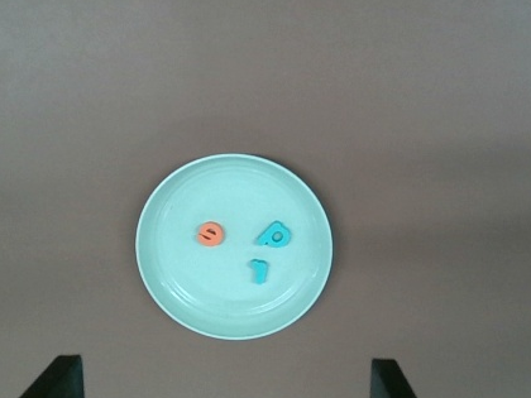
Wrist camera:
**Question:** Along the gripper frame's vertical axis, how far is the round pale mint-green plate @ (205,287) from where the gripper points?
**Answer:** 8.4 cm down.

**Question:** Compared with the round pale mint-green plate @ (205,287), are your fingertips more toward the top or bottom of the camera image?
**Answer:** Bottom.

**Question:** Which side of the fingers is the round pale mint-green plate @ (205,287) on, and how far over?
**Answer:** 4.8 cm to the left.

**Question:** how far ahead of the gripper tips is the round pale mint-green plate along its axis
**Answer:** 35.3 cm.

